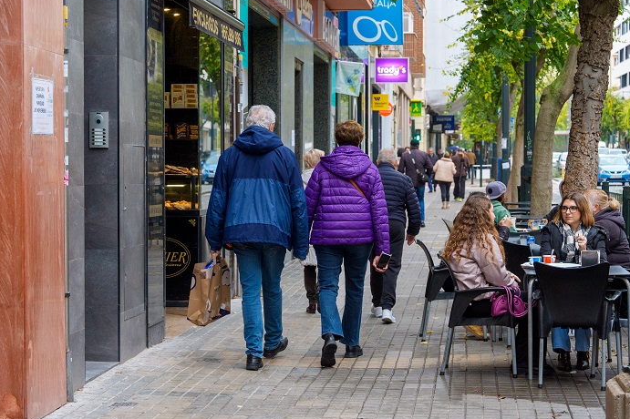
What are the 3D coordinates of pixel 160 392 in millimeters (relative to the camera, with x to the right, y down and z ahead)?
(-1035, 1228, 7355)

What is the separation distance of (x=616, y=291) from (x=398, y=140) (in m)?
40.8

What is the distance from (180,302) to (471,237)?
13.9 feet

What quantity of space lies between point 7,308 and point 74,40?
6.46 feet

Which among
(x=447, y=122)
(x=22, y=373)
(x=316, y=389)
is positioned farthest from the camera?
(x=447, y=122)

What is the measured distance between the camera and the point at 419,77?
56.0 metres

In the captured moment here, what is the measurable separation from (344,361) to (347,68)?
14553 millimetres

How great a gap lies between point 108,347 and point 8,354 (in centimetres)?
195

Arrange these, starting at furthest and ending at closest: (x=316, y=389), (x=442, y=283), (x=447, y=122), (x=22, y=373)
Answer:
(x=447, y=122), (x=442, y=283), (x=316, y=389), (x=22, y=373)

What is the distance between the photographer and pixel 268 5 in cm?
1480

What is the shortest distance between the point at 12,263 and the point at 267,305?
2.70 m

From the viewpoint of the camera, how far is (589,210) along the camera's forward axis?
338 inches

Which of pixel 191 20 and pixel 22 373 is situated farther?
pixel 191 20

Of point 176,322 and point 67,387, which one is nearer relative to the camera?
point 67,387

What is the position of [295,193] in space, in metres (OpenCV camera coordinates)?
(-0.14, -0.12, 8.24)

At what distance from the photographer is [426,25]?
195 ft

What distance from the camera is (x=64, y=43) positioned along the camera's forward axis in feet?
22.7

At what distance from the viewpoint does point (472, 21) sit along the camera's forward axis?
26294mm

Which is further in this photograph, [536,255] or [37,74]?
[536,255]

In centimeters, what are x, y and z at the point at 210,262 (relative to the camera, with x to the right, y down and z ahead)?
(-81, 41, 849)

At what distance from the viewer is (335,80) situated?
22113 millimetres

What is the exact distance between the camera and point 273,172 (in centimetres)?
817

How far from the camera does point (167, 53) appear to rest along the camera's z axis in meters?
11.7
